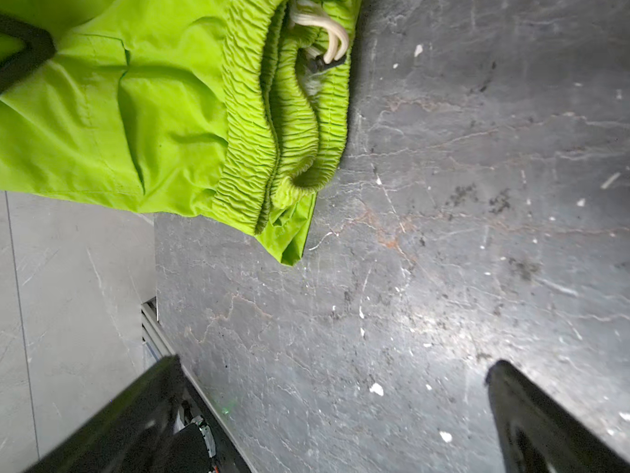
- Distance from the jaw tips to the drawstring at 306,14 along the approach axis?
- 0.139 meters
- How big is the sideways gap from the hand to the drawstring at 306,14, and which way?
- Left 0.015 meters
